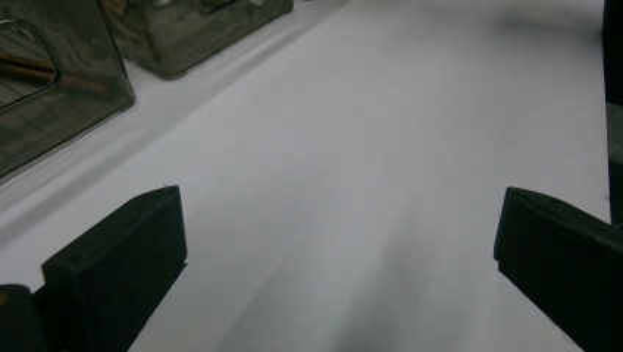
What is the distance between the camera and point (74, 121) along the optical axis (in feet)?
0.544

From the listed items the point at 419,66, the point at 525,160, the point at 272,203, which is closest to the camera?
the point at 272,203

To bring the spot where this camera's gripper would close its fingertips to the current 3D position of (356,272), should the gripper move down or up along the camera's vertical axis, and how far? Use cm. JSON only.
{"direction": "down", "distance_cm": 3.5}

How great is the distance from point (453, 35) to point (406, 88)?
107 mm

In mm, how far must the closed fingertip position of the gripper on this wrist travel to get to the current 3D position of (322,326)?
54

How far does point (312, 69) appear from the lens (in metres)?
0.235

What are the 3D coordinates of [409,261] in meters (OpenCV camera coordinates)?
(0.045, 0.039, 0.147)

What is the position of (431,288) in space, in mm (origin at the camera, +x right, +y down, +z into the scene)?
(53, 49, 140)

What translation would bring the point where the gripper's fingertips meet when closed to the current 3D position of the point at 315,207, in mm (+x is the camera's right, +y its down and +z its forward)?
(-8, 8, 47)

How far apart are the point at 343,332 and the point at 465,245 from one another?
74 mm

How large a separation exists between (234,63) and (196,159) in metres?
0.093

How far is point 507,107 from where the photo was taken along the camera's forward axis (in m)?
0.229

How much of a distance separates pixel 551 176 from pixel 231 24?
23.3 cm

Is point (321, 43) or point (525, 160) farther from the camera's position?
point (321, 43)

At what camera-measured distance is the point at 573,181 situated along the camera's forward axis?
0.621 ft

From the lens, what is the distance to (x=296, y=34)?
0.869ft

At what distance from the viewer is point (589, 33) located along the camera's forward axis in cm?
32.0

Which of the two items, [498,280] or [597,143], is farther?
[597,143]

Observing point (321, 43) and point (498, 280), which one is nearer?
point (498, 280)

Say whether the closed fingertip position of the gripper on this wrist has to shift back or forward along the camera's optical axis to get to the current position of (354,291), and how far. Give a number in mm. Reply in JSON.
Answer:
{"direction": "forward", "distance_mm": 22}

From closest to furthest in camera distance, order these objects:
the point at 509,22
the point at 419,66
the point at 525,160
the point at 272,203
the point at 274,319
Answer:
the point at 274,319
the point at 272,203
the point at 525,160
the point at 419,66
the point at 509,22

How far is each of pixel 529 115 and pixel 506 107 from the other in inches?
0.66

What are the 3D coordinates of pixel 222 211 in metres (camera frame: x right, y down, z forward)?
(-0.043, 0.017, 0.154)

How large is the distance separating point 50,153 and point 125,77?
0.056 m

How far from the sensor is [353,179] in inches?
6.86

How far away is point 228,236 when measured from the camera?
0.146 m

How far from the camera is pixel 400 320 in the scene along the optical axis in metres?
0.130
